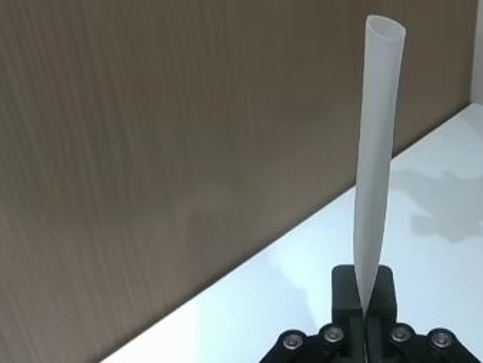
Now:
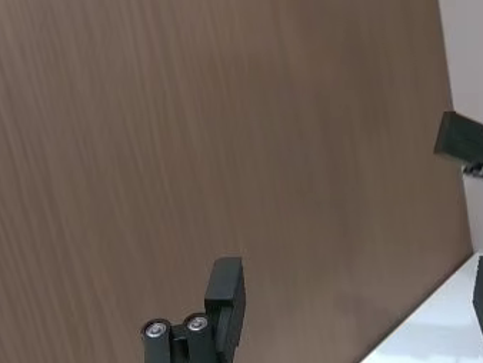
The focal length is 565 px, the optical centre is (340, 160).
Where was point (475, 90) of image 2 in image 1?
out of view
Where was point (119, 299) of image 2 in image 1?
[136, 95]
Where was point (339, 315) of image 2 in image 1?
[339, 143]
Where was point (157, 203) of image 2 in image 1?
[180, 2]
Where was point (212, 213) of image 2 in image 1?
[233, 22]
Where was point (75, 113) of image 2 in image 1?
out of view
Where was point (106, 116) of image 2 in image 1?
out of view
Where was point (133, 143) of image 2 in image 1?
out of view
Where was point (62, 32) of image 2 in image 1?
out of view
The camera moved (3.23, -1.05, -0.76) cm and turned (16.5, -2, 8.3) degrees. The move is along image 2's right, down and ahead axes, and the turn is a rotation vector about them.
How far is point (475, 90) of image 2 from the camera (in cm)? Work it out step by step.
Same point in image 1: out of view, so can't triangulate
Estimated depth ≈ 78.2 cm
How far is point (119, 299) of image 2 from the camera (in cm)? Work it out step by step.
Same point in image 1: (136, 95)
Lens distortion: small
Corrected for the turn = (136, 95) rotated by (-16.5, 2, -8.3) degrees = (160, 287)
Parallax in x = 160 − 119 = 41 px
Pixels from centre = 160 − 340 = -180 px
Depth = (focal length × move right − pixels from centre × move ahead) ÷ parallax = (565 × 3.23 − (-180) × (-0.76)) ÷ 41 = (1824.95 − 136.8) ÷ 41 = 1688.15 ÷ 41 = 41.2 cm
